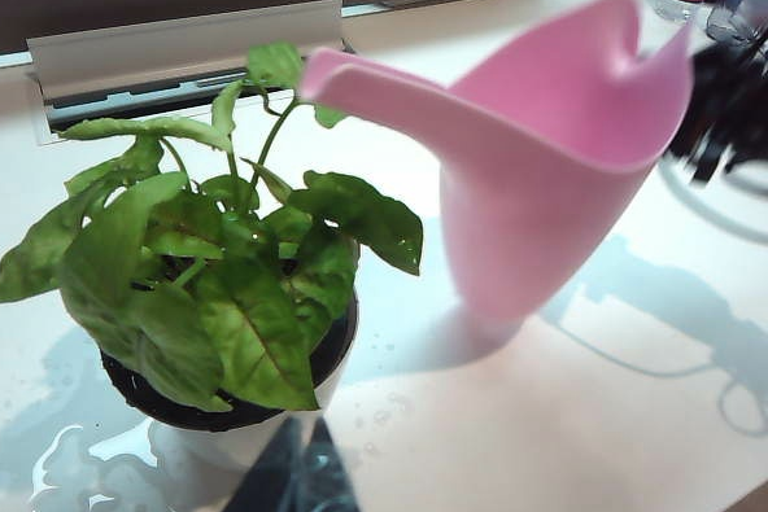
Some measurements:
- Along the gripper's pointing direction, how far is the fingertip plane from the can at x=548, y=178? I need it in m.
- 0.224 m
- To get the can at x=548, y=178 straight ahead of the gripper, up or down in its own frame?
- down
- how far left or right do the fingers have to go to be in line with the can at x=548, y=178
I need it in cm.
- 10.7 cm to the right
